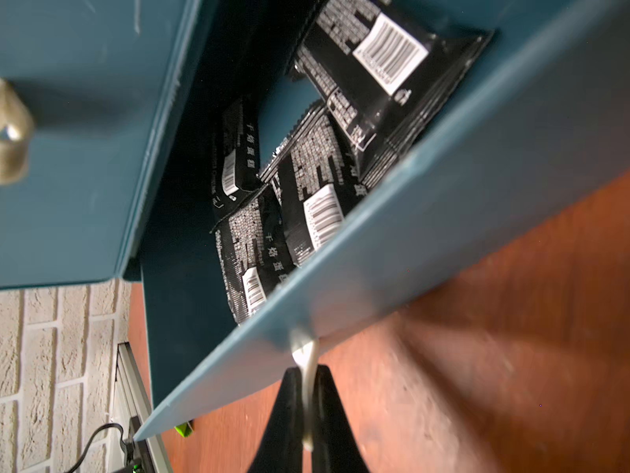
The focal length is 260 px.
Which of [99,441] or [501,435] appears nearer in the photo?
[501,435]

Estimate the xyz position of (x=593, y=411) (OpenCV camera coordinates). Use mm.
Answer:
(67, 39, 65)

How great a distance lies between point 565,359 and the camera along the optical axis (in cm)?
6.8

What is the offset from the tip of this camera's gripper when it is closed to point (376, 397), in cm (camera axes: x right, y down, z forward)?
(2.5, 1.0, 1.1)

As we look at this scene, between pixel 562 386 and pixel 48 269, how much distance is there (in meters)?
0.197

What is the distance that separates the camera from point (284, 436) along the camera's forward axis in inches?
2.60

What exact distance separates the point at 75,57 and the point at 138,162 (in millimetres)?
37

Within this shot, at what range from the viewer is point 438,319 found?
0.297 feet

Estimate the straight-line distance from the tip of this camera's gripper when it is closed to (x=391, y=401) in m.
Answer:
0.031

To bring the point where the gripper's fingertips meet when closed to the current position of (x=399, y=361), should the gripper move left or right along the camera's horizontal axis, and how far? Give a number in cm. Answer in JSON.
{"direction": "right", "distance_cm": 3.2}

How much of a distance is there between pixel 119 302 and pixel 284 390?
66.5cm

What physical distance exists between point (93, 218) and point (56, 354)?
2.078ft

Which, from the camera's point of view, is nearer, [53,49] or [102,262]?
[53,49]

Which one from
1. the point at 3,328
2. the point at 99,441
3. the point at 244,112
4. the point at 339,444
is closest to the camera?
the point at 339,444

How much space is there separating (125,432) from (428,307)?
0.600 m

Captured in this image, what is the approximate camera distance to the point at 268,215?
128 millimetres

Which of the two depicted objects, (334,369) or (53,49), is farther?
(334,369)

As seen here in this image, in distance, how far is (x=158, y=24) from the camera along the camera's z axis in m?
0.071

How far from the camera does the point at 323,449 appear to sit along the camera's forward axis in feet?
0.199

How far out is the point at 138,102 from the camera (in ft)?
0.276

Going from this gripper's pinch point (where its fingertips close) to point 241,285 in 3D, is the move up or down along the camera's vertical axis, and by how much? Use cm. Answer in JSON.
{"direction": "up", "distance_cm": 2.8}

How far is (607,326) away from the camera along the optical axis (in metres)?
0.063

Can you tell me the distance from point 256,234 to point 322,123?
5.6 centimetres

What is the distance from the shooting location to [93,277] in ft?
0.452

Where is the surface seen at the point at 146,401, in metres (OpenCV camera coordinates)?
(-0.267, 0.244, 0.419)

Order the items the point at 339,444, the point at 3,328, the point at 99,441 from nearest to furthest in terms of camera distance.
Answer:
the point at 339,444 < the point at 3,328 < the point at 99,441

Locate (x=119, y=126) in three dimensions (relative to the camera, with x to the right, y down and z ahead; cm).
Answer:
(-6.5, -3.4, 8.8)
